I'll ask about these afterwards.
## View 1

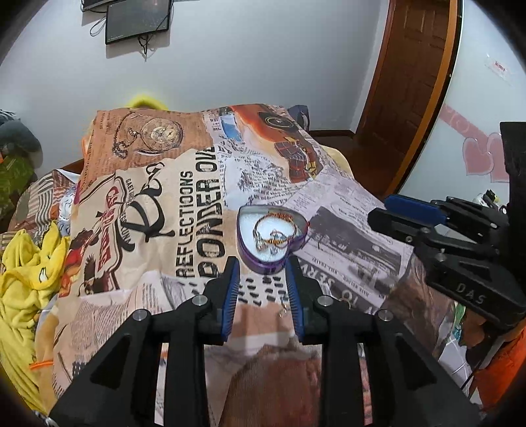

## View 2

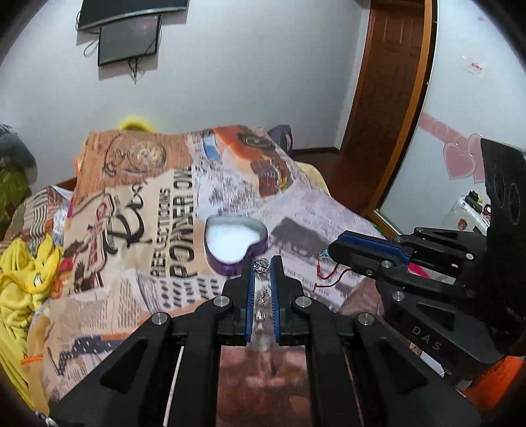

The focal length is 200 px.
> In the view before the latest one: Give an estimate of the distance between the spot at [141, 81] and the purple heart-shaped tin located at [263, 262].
About 1317 mm.
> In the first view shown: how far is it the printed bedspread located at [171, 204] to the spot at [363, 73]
About 2161 mm.
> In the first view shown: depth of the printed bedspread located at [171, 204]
About 295 mm.
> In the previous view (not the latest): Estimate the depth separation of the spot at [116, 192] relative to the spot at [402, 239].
About 248 mm.
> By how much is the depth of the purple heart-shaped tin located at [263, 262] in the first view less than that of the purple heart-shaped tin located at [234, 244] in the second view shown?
64 mm.
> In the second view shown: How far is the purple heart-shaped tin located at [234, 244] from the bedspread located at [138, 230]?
About 165 mm.
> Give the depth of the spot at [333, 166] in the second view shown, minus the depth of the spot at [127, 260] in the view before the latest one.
1761 mm.
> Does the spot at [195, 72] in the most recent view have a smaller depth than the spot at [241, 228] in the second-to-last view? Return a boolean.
False
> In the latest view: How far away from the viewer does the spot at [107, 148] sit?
About 469 mm.
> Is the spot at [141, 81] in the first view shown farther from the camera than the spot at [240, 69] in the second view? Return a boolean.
False
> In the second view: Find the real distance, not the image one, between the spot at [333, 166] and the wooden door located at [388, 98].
About 929 mm.
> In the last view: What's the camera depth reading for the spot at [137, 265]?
About 233 mm.
